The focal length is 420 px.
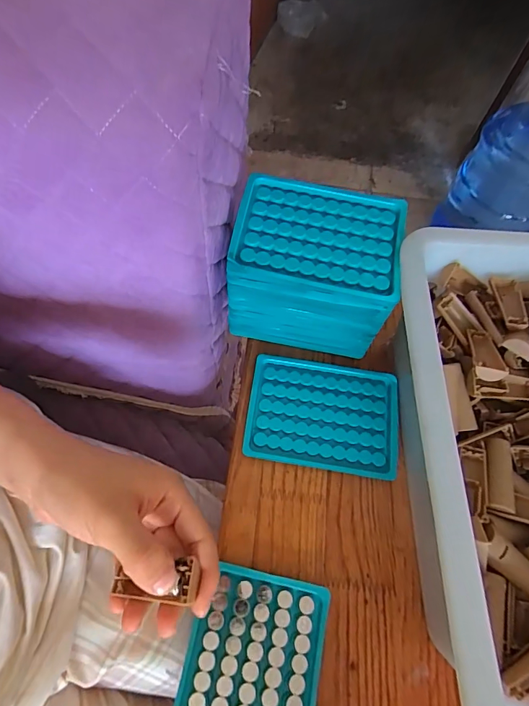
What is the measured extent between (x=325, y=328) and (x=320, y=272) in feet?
0.213

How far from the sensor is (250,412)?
376 millimetres

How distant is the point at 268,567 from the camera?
0.330 m

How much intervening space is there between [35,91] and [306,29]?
1553 mm

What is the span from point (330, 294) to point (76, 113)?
7.86 inches

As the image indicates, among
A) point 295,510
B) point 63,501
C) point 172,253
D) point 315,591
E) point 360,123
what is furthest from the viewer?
point 360,123

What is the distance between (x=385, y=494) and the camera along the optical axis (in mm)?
358

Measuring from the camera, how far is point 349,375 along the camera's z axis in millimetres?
393

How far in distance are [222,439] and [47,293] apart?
0.263m

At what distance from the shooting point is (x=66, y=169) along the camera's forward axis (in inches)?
9.14

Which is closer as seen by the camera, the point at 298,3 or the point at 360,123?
the point at 360,123

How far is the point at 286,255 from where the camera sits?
31.4 cm

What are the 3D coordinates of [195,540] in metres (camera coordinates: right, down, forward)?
(-0.038, 0.102, 0.230)

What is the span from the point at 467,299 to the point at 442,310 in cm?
3.3

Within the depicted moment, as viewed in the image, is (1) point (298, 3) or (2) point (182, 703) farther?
(1) point (298, 3)

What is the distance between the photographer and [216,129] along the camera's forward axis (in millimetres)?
250

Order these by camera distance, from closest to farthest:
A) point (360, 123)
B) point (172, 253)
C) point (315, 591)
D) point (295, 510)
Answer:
1. point (172, 253)
2. point (315, 591)
3. point (295, 510)
4. point (360, 123)

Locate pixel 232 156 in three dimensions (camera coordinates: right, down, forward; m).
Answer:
(-0.025, -0.153, 0.315)

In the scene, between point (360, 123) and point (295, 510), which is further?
point (360, 123)

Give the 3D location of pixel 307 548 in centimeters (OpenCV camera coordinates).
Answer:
(3.4, 15.5, 33.8)

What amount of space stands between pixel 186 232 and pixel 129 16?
0.118m

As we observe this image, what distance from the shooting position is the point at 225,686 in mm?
291

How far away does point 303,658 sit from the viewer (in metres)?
0.302
